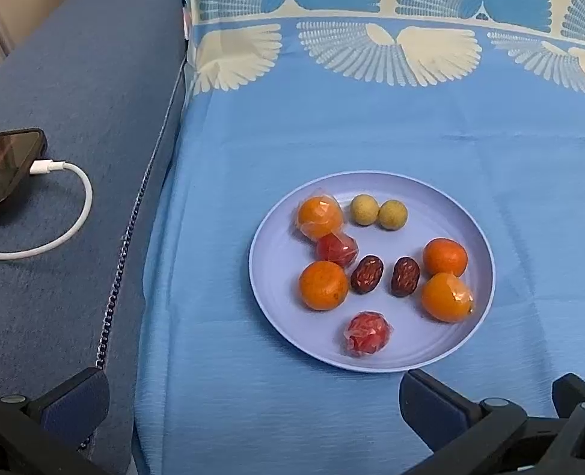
Quick check: how far is the surface at <199, 460> from the surface at <460, 428>? A rough figure will do.
=> about 0.23 m
From where the camera is, is the surface at <57, 453> the more distant one compared to the surface at <199, 460>?
=> nope
Estimate how far from the lens the surface at <460, 428> is. A rough figure will do.
=> about 0.10 m
Compute the depth of the surface at <219, 252> in camera coordinates. A rough figure will do.
=> about 0.39 m
How much is the distance from the surface at <475, 192> to the surface at <460, 222>? A rough figure will do.
=> about 0.07 m
